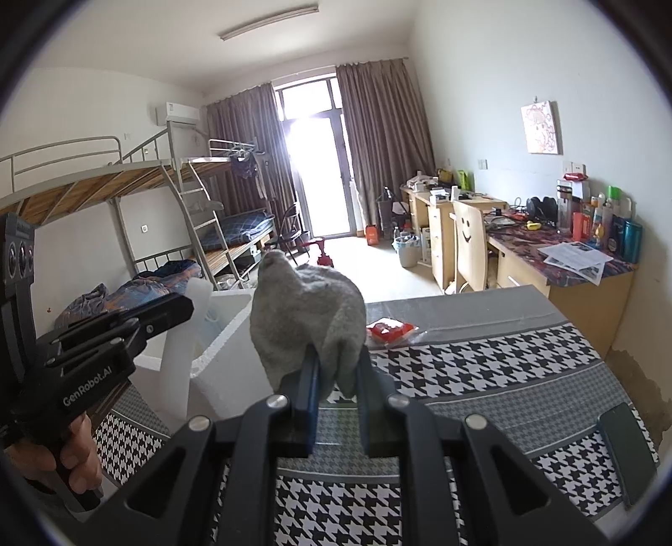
Seen from the camera, of pixel (148, 329) and pixel (410, 342) the further one is pixel (410, 342).
The camera sees the foam box at (227, 349) at a depth of 23.6 centimetres.
Of the grey sock at (307, 306) and the tablecloth at (483, 370), the one in front from the camera's view is the grey sock.
From the look of it, pixel (453, 400) is 29.9 centimetres from the camera.
The actual distance between the red packet at (391, 329) and the foam box at (227, 349) is close to 28.6 centimetres.
